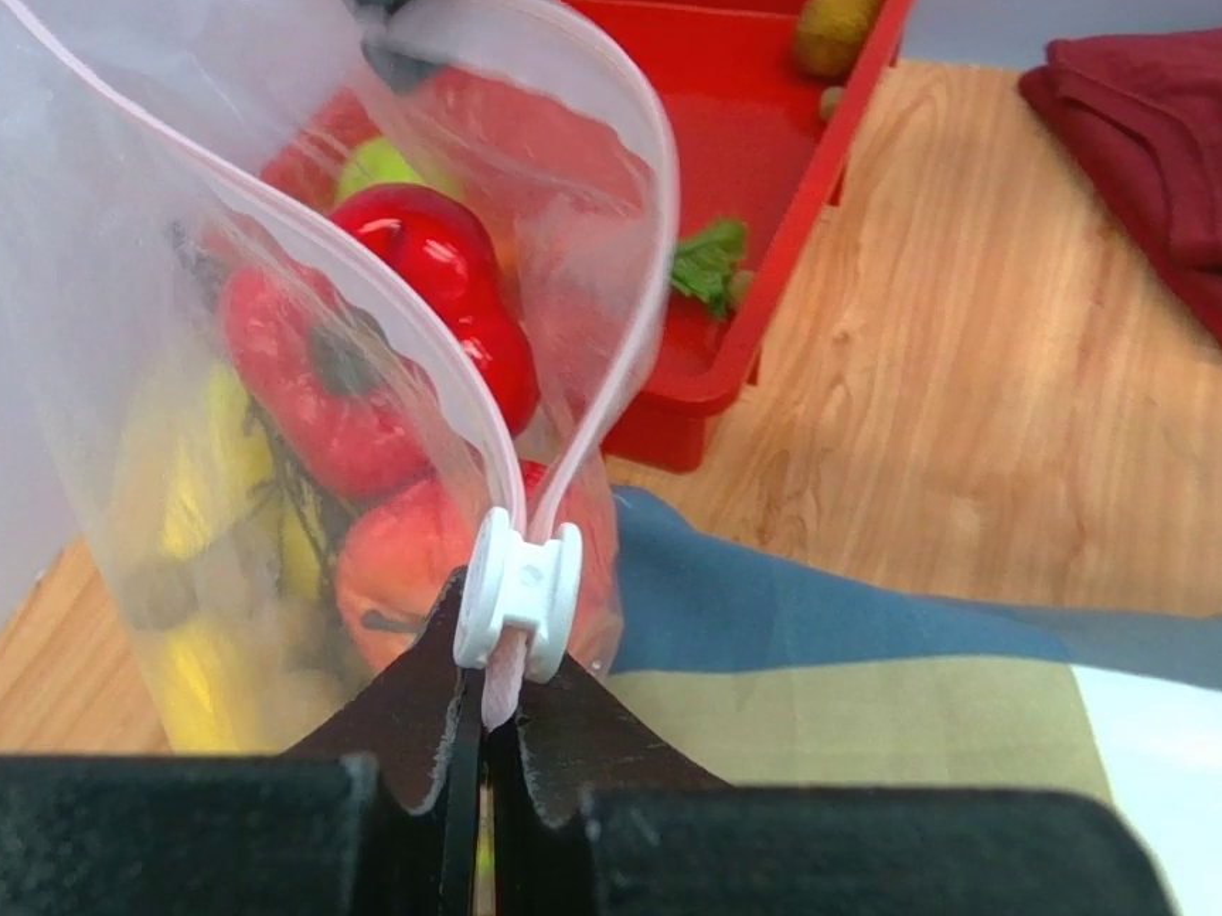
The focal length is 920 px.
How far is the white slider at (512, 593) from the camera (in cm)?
9.9
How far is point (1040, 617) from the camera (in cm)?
24.0
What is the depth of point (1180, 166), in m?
0.470
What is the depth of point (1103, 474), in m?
0.407
